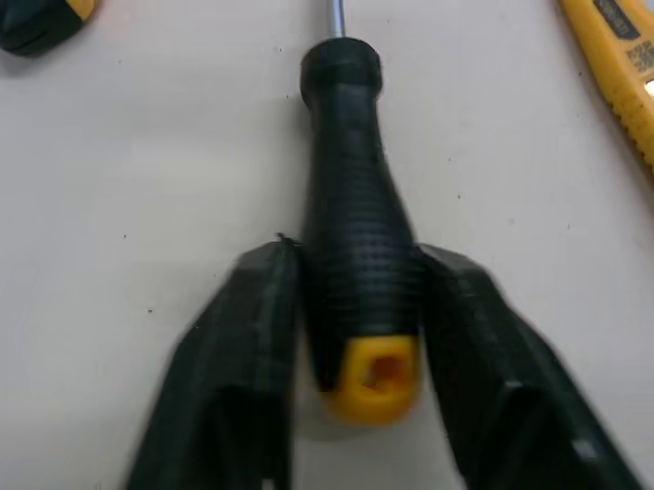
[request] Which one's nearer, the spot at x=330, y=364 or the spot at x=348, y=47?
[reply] spot at x=330, y=364
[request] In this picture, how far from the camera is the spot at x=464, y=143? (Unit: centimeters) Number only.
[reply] 11.3
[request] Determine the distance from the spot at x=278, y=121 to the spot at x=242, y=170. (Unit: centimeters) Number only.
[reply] 1.8
